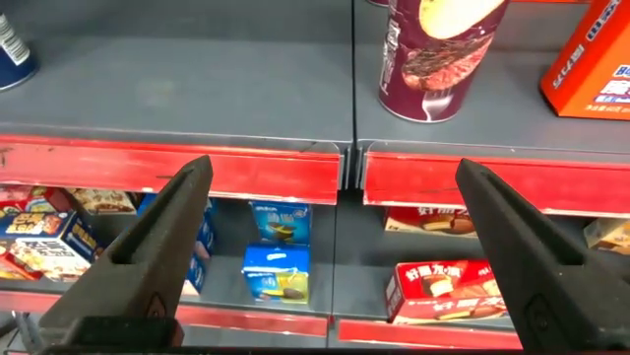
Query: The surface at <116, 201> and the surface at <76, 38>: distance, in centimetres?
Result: 33.0 cm
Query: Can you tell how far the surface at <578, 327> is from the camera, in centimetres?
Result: 6.7 cm
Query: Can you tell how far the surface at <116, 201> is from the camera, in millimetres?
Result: 576 mm
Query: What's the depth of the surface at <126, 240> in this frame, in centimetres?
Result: 8.1 cm
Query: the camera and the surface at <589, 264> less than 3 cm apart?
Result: nope
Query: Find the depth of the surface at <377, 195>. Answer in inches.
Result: 9.4 in
